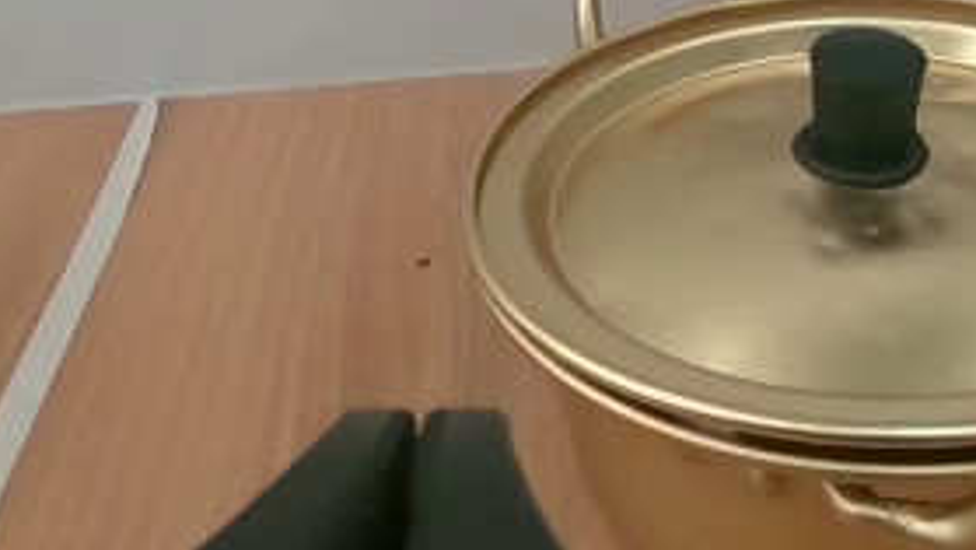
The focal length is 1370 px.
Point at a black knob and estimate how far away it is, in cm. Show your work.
Location: (858, 110)
Edges: (859, 183), (865, 29)
Apparent size = sqrt((865 - 859)**2 + (183 - 29)**2) = 154 px
Physical size ~ 3.1 cm
Depth = focal length * physical size / apparent size = 1370 * 3.1 / 154 = 27.6 cm
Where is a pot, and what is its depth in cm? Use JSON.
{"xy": [893, 488], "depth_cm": 22.2}
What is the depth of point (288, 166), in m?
0.455
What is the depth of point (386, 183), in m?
0.439
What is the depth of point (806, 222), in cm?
26.8
